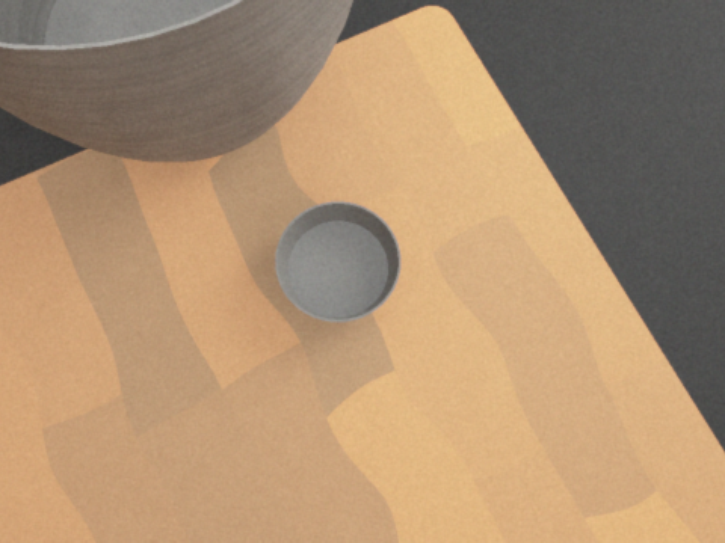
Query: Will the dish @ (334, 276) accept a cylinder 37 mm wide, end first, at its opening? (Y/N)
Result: Y
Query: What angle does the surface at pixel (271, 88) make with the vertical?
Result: 9°
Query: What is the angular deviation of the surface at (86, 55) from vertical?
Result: 1°
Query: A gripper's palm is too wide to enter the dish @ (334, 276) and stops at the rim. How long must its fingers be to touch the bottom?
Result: 14 mm
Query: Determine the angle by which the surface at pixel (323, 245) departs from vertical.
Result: 90°
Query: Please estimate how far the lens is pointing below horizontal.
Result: 75°
